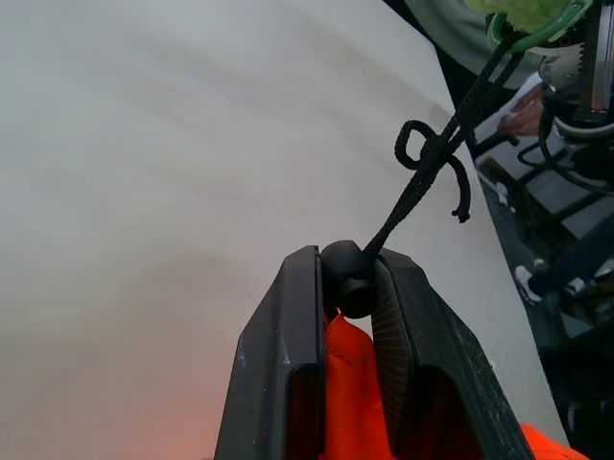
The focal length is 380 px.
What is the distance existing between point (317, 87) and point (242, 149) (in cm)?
11.1

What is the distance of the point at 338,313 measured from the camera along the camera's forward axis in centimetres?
9.2

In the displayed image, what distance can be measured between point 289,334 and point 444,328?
0.028 metres

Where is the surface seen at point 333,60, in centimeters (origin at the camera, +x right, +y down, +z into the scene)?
(2.2, -14.0, 30.9)

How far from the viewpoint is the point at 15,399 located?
0.273 feet

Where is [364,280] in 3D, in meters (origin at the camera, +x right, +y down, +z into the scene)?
(0.013, 0.012, 0.089)

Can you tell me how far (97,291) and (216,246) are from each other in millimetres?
43

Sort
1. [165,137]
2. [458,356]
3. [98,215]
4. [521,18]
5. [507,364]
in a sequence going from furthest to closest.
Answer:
[507,364]
[165,137]
[98,215]
[521,18]
[458,356]

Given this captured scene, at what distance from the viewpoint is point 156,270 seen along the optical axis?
0.391 feet

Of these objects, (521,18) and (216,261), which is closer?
(521,18)

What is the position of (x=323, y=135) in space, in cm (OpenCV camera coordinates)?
(1.0, -5.9, 23.3)

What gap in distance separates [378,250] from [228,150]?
10.4 cm

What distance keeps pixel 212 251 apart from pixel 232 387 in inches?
3.12

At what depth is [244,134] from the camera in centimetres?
18.7

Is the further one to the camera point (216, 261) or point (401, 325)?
point (216, 261)

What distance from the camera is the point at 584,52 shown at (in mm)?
145

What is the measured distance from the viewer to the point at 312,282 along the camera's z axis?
78 millimetres

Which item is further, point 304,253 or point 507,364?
point 507,364

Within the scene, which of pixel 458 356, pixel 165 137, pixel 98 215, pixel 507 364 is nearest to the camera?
pixel 458 356

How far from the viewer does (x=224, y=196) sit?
0.511 feet

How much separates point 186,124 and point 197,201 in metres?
0.044

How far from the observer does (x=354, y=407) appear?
0.080 m

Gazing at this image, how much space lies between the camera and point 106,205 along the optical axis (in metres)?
0.122
